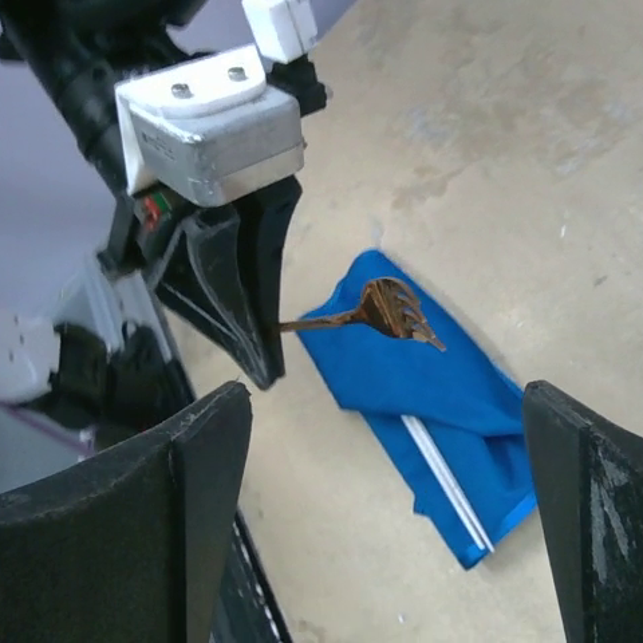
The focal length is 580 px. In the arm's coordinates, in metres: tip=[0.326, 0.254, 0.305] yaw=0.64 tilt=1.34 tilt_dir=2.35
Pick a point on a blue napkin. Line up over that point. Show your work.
Blue napkin: pixel (391, 378)
Where the gripper would land: (617, 504)
Error right in the image ≈ -0.149 m
Error up in the image ≈ 0.102 m
Image right, in the arm's axes = (cos(yaw), sin(yaw)) = (cos(0.64), sin(0.64)) = (0.802, 0.597)
Image up, in the arm's axes = (-sin(yaw), cos(yaw)) = (-0.597, 0.802)
Move = error right × image right + error up × image up = -0.149 × (0.802, 0.597) + 0.102 × (-0.597, 0.802) = (-0.180, -0.007) m
Goal = tip + move = (0.326, 0.254) + (-0.180, -0.007) = (0.146, 0.247) m
Distance to move = √((-0.180)² + (-0.007)²) = 0.180 m
Lined up before moving (within 0.02 m)? 0.180 ≥ 0.02, so no
